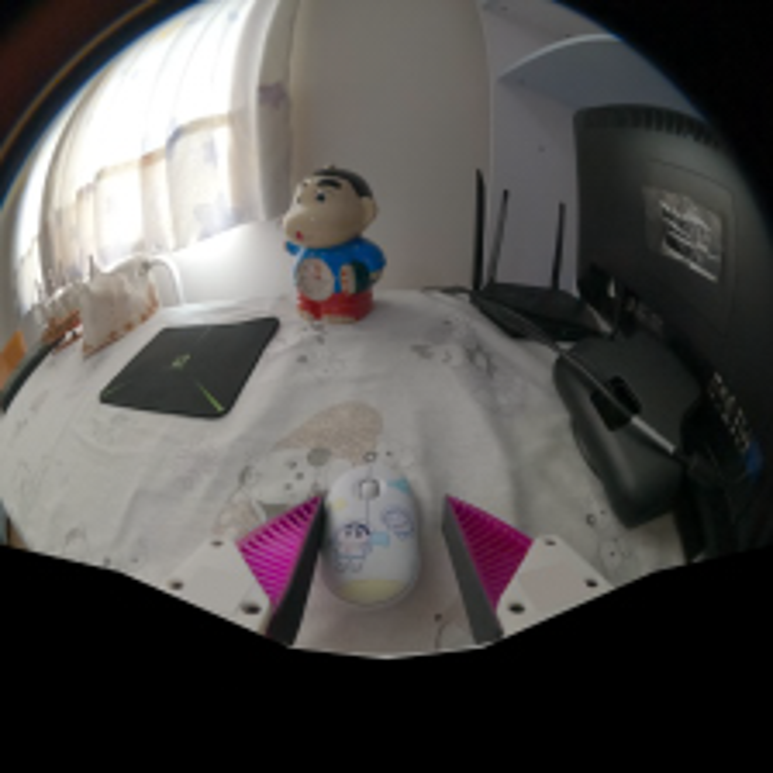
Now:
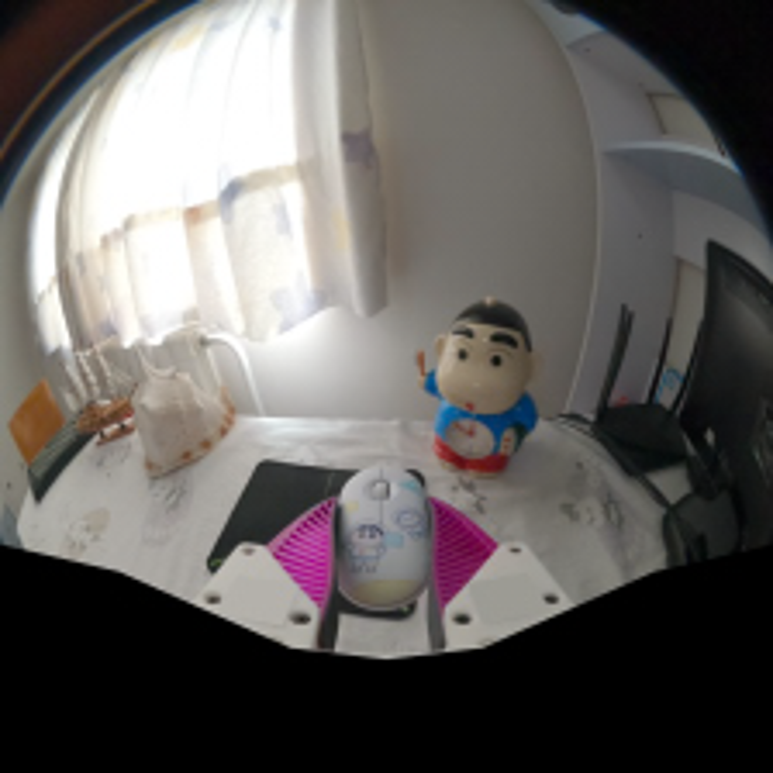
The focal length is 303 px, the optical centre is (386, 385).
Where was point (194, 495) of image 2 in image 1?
[110, 358]
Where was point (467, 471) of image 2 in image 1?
[322, 317]
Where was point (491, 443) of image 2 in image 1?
[332, 280]
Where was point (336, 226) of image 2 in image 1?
[250, 153]
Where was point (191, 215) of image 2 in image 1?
[145, 160]
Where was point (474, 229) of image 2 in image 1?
[368, 148]
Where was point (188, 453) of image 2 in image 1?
[113, 333]
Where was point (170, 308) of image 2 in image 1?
[124, 240]
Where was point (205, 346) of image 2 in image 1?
[147, 269]
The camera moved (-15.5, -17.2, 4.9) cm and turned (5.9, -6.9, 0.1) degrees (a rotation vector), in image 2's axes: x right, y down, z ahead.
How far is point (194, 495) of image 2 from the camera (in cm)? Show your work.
Match in image 1: (110, 358)
Lens distortion: too large to triangulate
Estimated depth ≈ 36.5 cm
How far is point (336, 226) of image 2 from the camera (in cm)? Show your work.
Match in image 1: (250, 153)
Lens distortion: too large to triangulate
Estimated depth ≈ 51.2 cm
